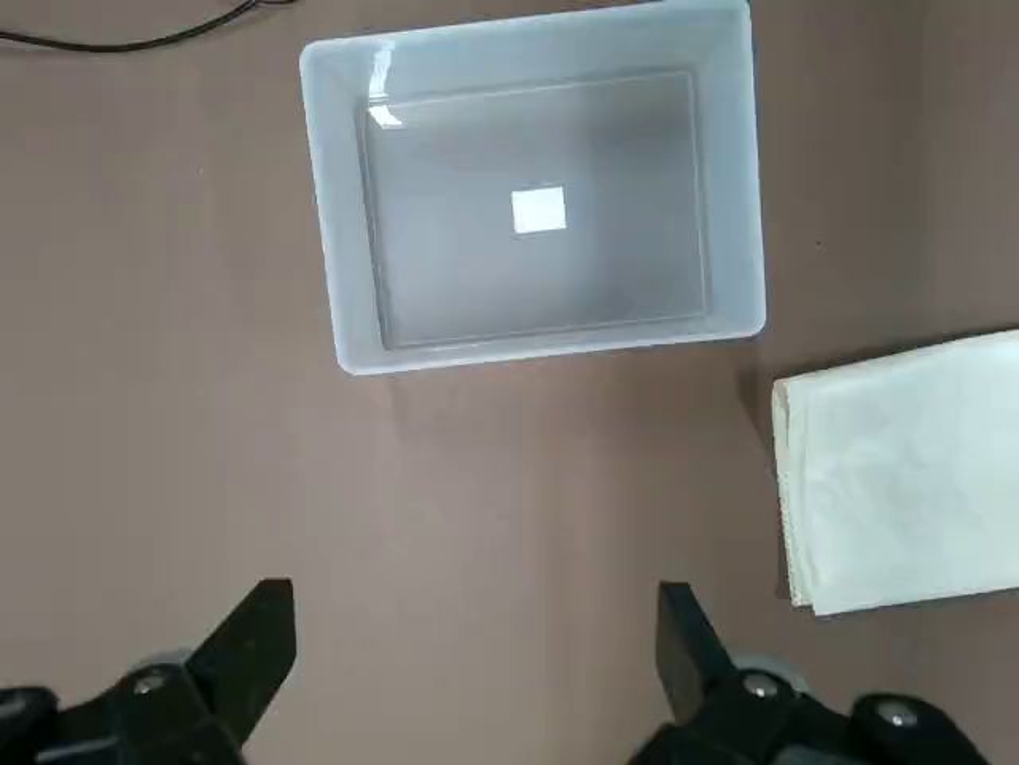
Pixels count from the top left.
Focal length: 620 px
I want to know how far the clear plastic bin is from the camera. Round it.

The camera is separated from the clear plastic bin by 22 inches.

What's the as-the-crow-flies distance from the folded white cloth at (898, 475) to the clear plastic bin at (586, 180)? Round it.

The segment joining the folded white cloth at (898, 475) and the clear plastic bin at (586, 180) has a length of 15 inches.

